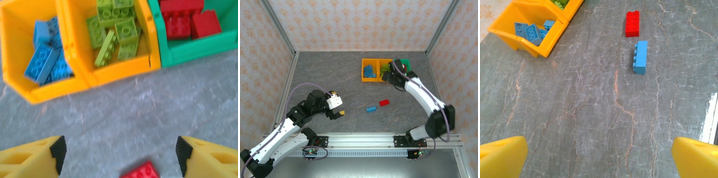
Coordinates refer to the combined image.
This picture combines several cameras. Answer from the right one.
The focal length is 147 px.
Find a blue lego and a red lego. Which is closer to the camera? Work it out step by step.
Blue lego: pixel (640, 57), depth ~ 29.1 cm
Red lego: pixel (632, 23), depth ~ 34.8 cm
Compare the depths: 29.1 < 34.8
Closer to the camera: blue lego
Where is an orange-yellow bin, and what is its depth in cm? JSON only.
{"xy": [528, 44], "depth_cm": 34.1}
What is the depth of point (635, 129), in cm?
26.8
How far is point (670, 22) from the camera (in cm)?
34.4
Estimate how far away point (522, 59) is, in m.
0.42
